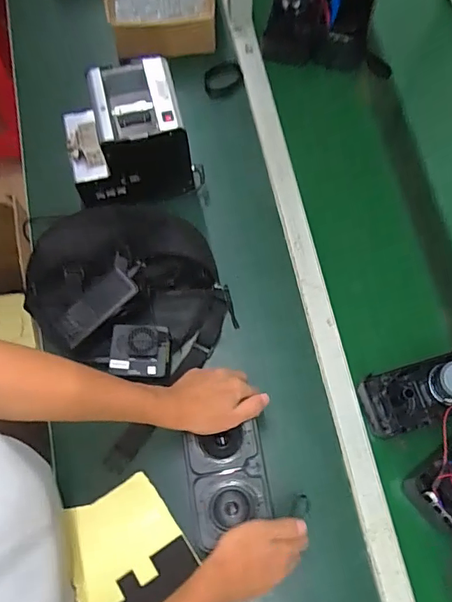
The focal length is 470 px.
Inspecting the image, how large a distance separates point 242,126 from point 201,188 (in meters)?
0.132

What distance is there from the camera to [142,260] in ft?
2.379

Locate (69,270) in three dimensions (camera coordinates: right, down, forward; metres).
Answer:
(-0.230, -0.038, 0.726)

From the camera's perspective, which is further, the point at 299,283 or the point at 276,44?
the point at 276,44

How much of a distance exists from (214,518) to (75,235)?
0.470 metres

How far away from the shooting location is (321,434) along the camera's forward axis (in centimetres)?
64.2

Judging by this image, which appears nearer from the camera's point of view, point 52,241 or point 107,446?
point 107,446

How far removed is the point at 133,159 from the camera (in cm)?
71.6

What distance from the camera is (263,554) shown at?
0.473 m

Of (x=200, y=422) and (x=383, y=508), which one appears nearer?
(x=200, y=422)

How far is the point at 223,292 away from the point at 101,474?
0.319 metres

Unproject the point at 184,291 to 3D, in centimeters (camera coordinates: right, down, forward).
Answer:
(-6.1, -0.8, 72.9)

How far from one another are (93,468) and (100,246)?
0.324 m

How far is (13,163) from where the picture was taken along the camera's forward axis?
1.746 metres

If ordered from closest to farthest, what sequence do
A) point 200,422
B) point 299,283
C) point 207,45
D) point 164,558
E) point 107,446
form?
1. point 200,422
2. point 164,558
3. point 107,446
4. point 299,283
5. point 207,45

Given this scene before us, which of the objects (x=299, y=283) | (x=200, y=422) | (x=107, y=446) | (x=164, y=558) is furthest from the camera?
(x=299, y=283)

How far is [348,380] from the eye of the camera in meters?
0.683

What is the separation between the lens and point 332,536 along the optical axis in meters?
0.596

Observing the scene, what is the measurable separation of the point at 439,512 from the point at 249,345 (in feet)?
1.134

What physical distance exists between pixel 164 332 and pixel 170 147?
0.860 ft

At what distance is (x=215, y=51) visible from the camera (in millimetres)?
933

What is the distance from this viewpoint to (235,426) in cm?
54.9

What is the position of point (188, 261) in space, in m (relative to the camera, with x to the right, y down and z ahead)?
(-0.053, -0.052, 0.726)
